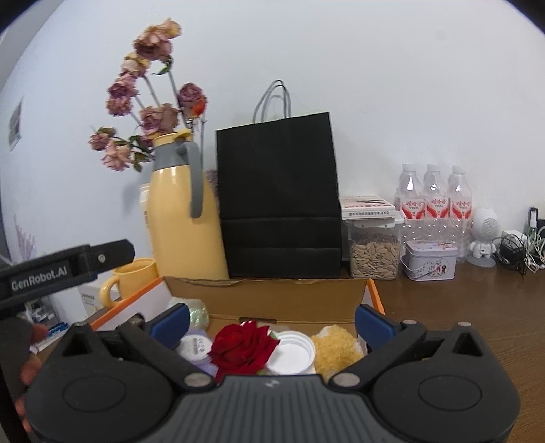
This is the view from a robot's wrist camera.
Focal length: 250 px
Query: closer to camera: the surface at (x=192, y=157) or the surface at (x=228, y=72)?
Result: The surface at (x=192, y=157).
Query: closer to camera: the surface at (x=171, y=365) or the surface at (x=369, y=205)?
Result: The surface at (x=171, y=365).
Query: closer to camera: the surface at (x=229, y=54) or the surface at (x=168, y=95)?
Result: The surface at (x=229, y=54).
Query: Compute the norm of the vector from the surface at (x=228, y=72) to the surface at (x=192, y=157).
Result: About 0.368m.
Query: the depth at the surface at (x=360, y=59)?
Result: About 0.455m.
